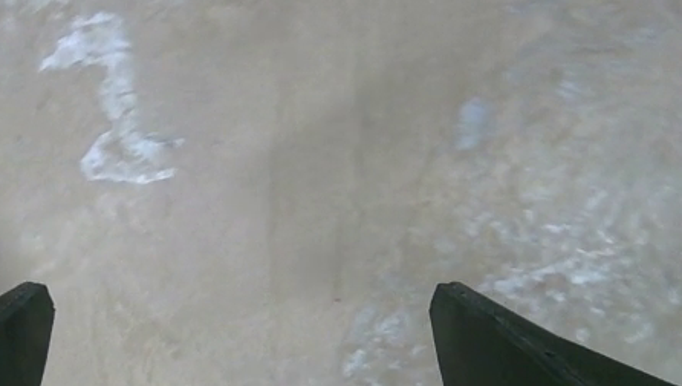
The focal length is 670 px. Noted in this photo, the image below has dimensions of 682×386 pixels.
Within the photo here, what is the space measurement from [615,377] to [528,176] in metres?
0.126

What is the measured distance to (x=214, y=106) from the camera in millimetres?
216

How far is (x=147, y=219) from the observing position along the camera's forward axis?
0.224m

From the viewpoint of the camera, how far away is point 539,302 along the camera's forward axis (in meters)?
0.223

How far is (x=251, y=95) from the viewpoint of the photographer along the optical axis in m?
0.215

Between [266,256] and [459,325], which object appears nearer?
[459,325]

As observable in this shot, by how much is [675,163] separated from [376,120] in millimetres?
89

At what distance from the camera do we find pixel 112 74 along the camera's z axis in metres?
0.216

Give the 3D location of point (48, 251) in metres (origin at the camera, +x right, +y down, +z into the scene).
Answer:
(-0.106, 0.021, 0.228)

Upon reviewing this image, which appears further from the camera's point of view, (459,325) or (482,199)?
(482,199)

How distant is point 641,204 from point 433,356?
80mm

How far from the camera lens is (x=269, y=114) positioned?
21.6 centimetres

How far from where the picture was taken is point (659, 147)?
21.3 cm

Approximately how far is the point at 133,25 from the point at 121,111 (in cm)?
2.8

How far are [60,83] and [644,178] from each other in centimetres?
18.9

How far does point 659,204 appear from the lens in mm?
216

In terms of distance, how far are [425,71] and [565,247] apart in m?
0.071

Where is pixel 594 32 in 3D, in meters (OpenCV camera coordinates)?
(0.073, -0.046, 0.208)

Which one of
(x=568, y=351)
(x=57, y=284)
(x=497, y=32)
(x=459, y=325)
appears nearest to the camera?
(x=568, y=351)

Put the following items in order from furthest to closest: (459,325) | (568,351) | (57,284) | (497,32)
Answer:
(57,284), (497,32), (459,325), (568,351)

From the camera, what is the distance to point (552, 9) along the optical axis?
20.7cm

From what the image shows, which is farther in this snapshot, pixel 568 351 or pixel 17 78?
pixel 17 78

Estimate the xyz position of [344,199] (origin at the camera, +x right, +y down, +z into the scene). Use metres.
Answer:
(0.000, 0.002, 0.220)
